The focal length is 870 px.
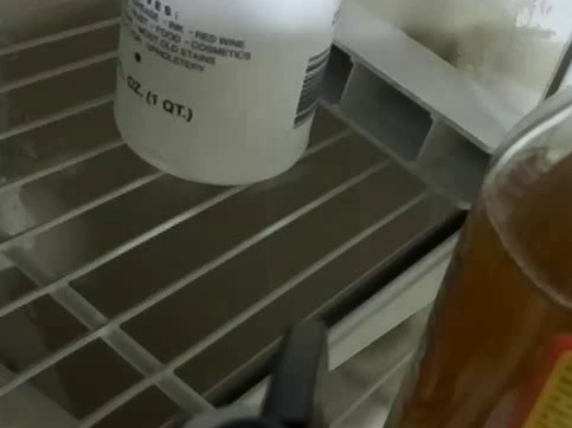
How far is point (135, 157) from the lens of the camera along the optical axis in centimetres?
36.8

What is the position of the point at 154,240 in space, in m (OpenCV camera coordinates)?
(-0.048, 0.010, 0.336)

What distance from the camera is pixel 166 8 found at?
1.011 ft

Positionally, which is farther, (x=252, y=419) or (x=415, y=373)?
(x=415, y=373)

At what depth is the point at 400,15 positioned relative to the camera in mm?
484

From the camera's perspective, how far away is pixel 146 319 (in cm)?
30.4

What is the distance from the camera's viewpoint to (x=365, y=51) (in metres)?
0.404

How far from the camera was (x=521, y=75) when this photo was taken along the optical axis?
0.449 m

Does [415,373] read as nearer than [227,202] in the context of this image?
Yes

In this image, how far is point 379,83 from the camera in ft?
1.304

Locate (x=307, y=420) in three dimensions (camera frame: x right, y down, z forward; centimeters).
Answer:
(0.3, 3.0, 12.5)

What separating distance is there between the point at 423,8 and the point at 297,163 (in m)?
0.148

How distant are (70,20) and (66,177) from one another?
0.391 metres

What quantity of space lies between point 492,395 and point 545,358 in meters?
0.017

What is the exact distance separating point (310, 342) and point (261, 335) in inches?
6.54

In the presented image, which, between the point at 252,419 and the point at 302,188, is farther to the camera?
the point at 302,188

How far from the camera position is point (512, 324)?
16.9cm
